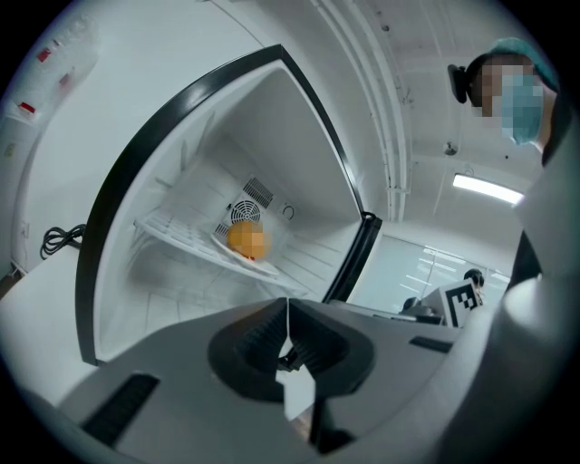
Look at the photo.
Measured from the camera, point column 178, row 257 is 0.26 metres away.
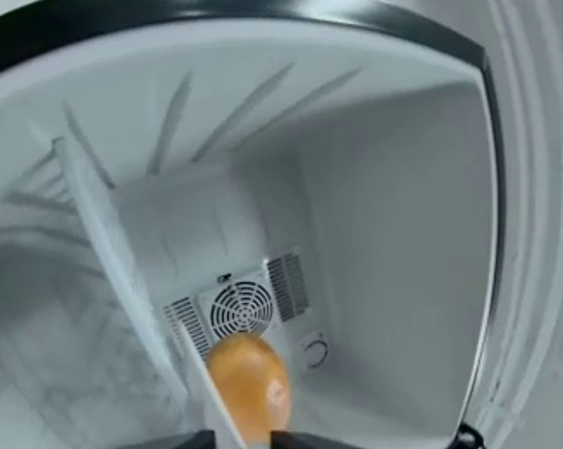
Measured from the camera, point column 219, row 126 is 0.16 metres away.
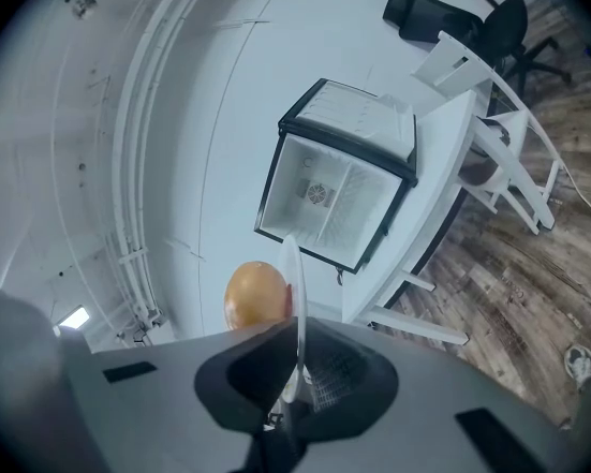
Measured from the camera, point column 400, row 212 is 0.49 metres away.
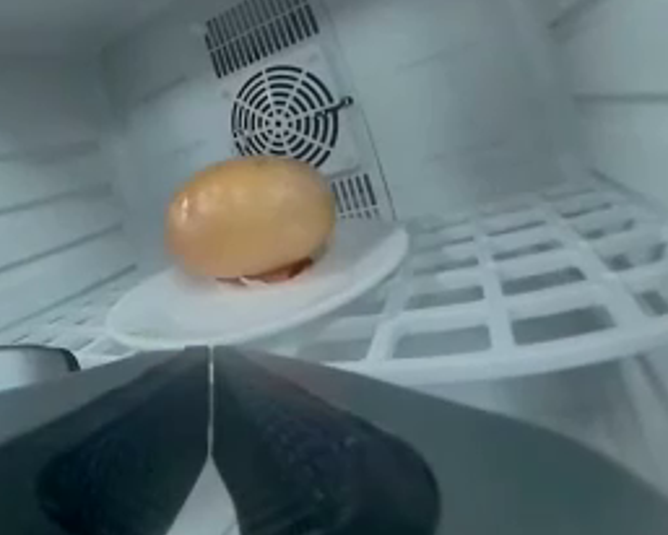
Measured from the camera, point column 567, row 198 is 0.21 metres away.
